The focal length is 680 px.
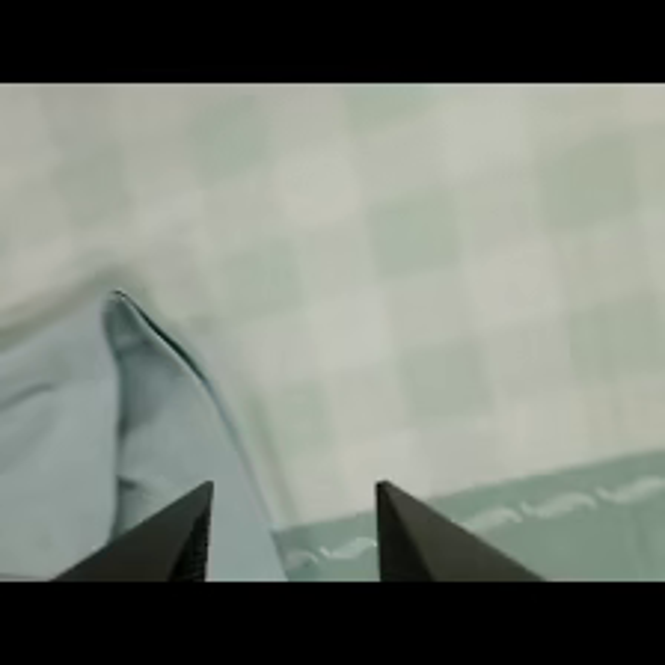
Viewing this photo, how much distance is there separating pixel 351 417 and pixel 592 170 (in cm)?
16.8

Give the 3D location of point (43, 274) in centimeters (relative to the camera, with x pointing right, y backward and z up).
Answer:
(-14.6, -40.4, 5.6)

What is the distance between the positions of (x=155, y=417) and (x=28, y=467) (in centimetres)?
9.3

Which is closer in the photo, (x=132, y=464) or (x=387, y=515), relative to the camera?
(x=387, y=515)

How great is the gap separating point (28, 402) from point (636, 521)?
0.345 meters

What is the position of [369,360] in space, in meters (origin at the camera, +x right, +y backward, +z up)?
(0.043, -0.363, 0.005)

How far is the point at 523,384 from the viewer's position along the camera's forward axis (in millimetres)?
343

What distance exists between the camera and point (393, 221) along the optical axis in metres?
0.348

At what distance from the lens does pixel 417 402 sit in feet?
1.178

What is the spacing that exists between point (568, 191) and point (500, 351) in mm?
82

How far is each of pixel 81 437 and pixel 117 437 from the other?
0.93 inches

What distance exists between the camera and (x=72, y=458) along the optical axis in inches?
16.31

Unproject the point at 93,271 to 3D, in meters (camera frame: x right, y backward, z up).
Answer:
(-0.114, -0.396, 0.057)

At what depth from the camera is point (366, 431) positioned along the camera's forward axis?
1.206 feet

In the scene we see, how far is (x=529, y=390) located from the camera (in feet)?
1.125

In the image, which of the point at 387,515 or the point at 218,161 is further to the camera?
the point at 218,161

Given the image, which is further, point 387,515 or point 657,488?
point 657,488

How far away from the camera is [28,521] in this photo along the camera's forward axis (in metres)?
0.427

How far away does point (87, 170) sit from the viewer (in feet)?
1.272

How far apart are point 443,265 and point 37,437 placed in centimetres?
26.2

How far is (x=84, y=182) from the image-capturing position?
39.0 centimetres
